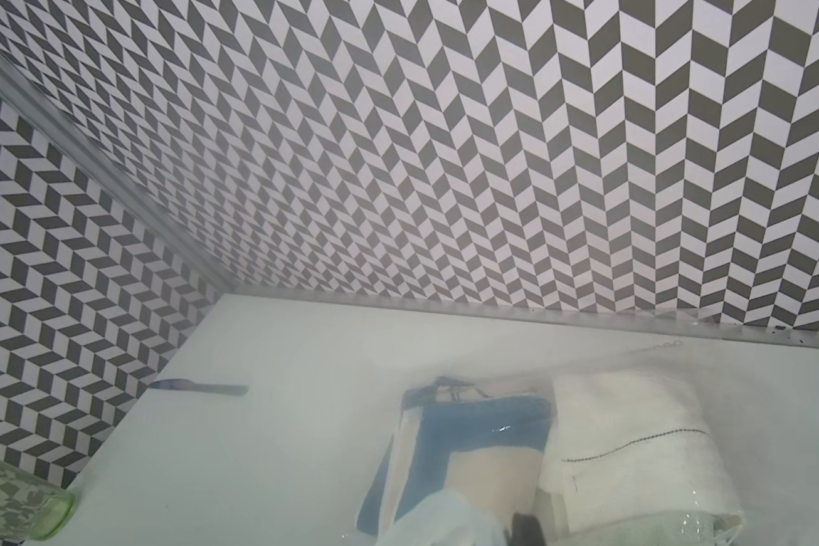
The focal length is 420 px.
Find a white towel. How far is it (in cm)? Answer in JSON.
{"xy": [641, 463], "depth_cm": 36.1}
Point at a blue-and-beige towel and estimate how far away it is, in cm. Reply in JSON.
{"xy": [470, 440], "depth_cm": 43.8}
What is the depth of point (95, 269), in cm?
66.8
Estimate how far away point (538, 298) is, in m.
0.540
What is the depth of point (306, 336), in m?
0.677
